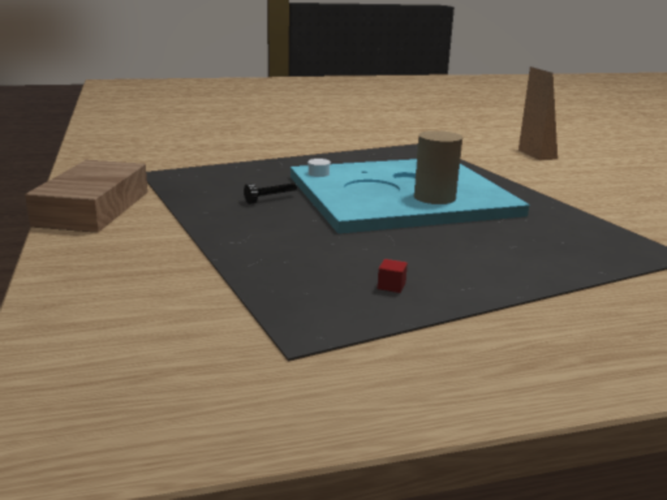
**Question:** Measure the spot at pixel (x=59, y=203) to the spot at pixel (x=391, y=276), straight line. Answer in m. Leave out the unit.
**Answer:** 0.286

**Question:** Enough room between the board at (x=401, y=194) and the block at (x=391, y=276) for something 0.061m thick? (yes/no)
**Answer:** Yes

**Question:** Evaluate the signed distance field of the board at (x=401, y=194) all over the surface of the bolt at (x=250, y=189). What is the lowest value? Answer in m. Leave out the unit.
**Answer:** 0.010

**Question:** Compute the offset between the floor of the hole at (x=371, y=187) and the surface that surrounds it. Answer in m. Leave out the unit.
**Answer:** 0.003

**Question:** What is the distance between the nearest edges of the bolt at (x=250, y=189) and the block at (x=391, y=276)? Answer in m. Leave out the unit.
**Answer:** 0.185

